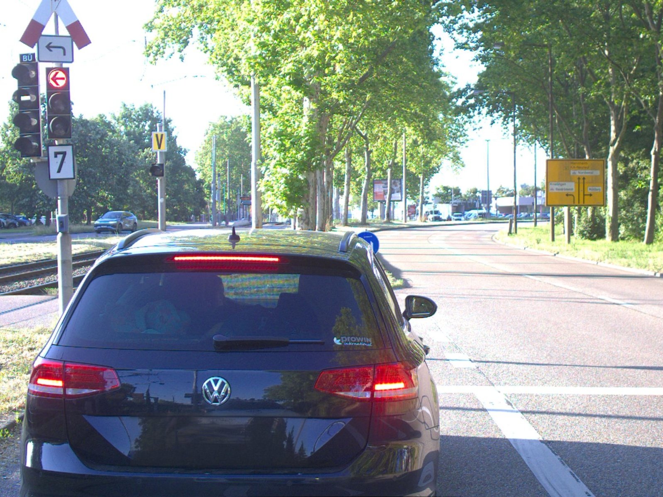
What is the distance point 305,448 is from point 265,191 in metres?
38.1

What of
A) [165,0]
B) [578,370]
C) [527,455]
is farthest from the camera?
[165,0]

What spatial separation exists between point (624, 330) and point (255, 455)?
575 inches

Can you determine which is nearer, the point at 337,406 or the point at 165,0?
the point at 337,406

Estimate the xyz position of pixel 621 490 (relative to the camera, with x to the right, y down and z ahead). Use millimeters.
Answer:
(1657, 1371, 8102)

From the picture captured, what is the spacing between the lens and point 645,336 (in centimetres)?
1869

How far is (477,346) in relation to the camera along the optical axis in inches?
658

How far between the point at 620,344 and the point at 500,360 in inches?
109

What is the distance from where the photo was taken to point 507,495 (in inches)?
310

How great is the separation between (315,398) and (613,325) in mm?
15381

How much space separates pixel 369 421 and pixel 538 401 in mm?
6583

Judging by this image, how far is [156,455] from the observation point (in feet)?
17.4

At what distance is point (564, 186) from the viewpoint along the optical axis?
223ft

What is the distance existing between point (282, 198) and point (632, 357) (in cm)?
2649

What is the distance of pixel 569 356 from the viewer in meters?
15.6

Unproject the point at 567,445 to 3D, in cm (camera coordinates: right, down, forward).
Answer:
(160, 133, 963)

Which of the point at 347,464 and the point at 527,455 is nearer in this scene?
the point at 347,464

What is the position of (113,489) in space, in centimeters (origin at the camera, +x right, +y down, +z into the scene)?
(-82, 91, 537)

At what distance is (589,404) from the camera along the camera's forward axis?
37.9 ft

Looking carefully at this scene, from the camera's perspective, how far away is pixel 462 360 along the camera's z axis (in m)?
15.0

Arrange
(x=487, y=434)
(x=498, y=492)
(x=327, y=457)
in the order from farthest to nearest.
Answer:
(x=487, y=434) → (x=498, y=492) → (x=327, y=457)

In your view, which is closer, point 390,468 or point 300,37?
point 390,468

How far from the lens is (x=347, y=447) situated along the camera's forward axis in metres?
5.42
